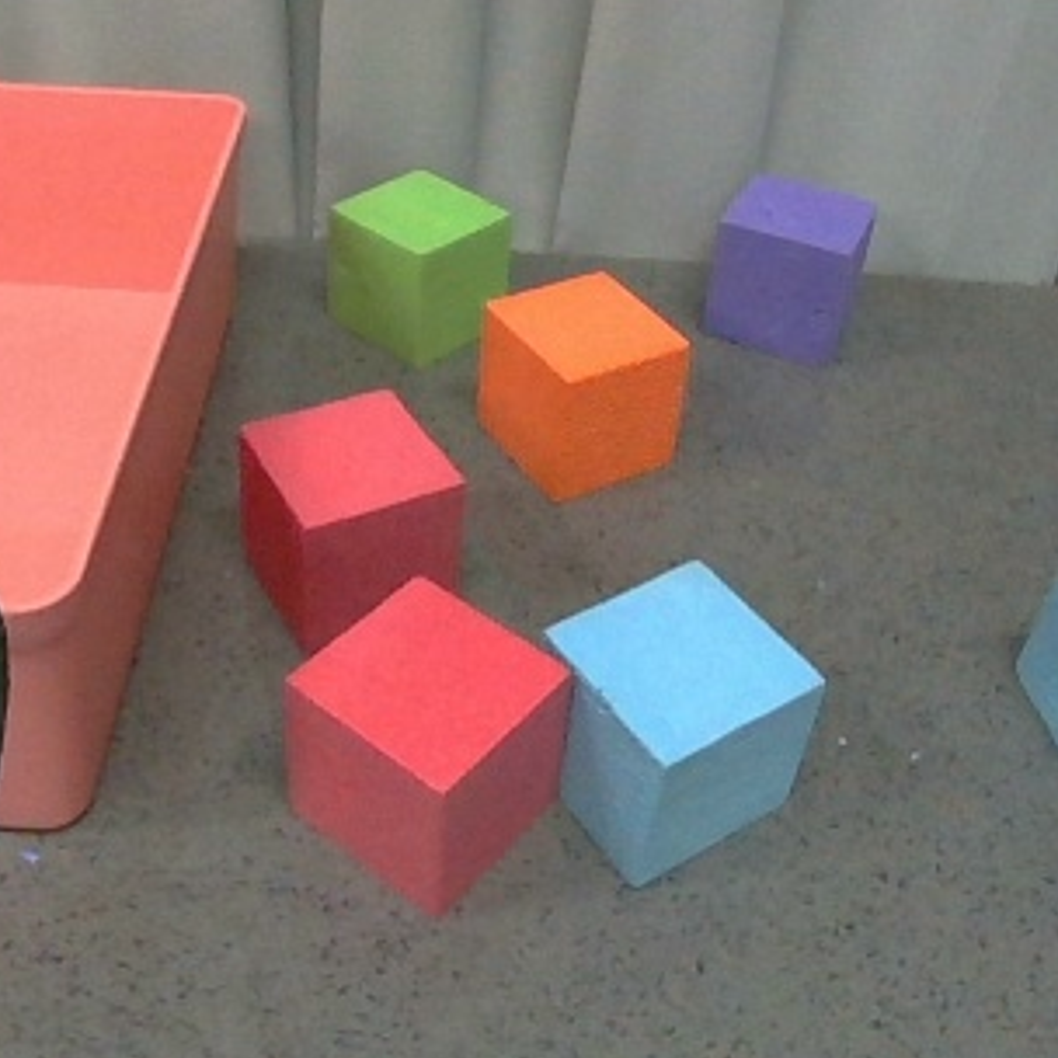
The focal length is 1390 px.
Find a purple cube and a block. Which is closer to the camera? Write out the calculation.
Purple cube: at (791, 238), depth ≈ 63.3 cm
Block: at (429, 715), depth ≈ 38.9 cm
Depths: 38.9 < 63.3
Closer: block
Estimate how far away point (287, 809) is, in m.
0.430
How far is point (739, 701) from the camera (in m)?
0.400
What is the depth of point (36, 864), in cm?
40.8
